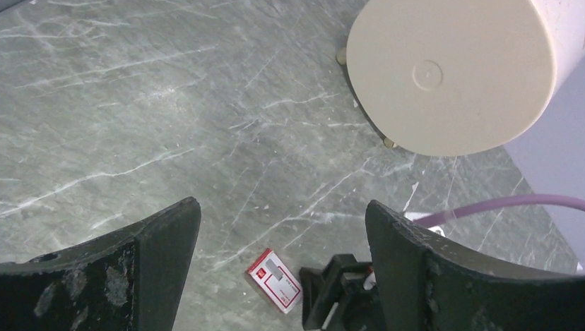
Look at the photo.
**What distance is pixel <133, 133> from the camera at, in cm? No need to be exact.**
~31 centimeters

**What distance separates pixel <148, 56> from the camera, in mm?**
~333 millimeters

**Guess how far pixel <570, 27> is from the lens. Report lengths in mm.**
~291 millimeters

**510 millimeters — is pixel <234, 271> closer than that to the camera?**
yes

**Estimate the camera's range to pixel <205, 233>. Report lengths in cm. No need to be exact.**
~33 centimeters

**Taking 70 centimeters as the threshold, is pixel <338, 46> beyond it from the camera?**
no

